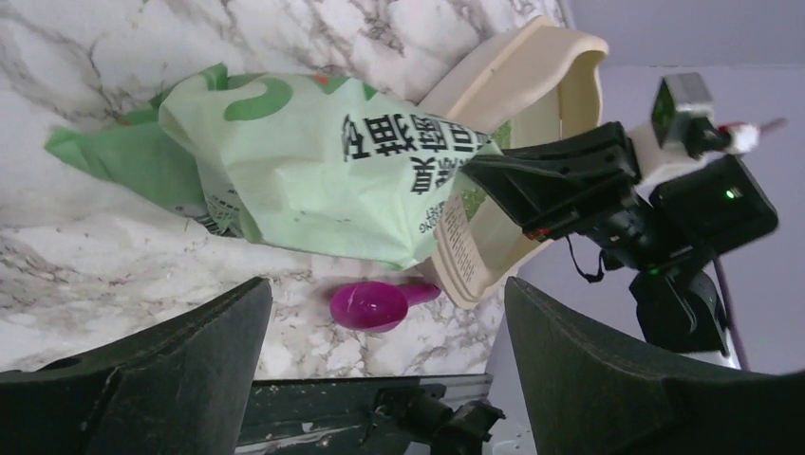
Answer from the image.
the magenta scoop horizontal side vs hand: left
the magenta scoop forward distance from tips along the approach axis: 163 mm
